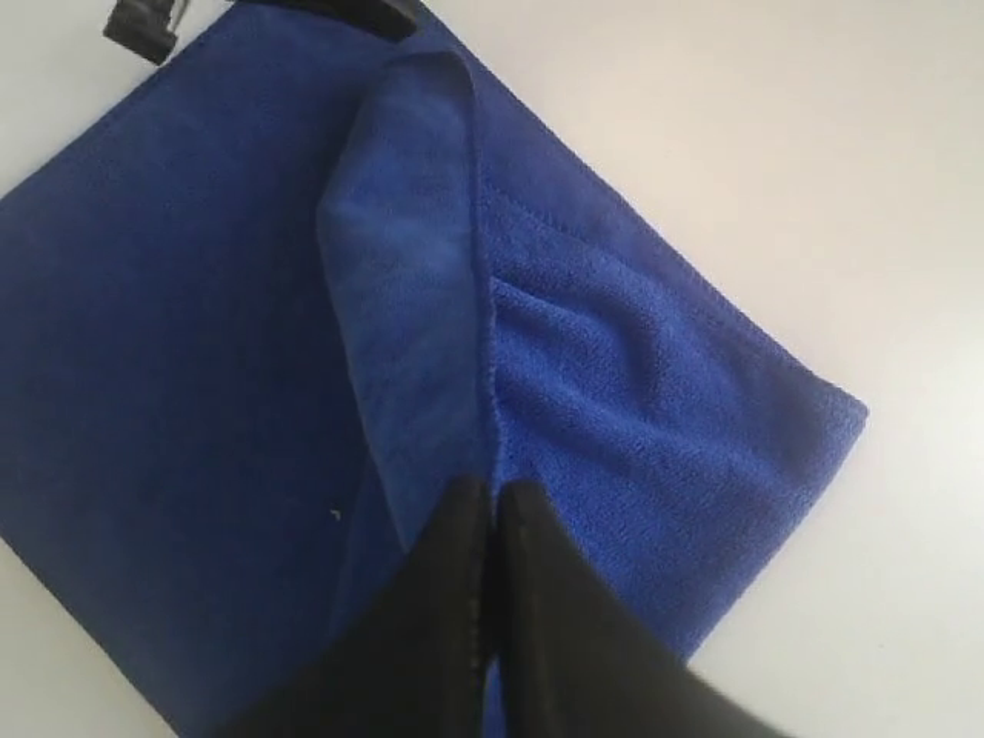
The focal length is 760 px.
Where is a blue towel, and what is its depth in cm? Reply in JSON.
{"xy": [265, 219], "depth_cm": 33.7}
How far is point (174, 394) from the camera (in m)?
0.322
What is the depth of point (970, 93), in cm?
37.0
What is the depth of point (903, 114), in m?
0.367
